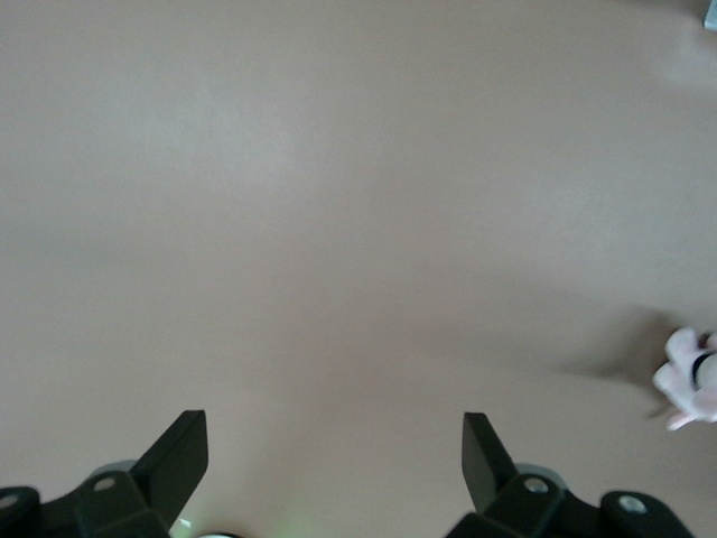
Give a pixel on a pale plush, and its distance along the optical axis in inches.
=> [689, 381], 23.0 inches
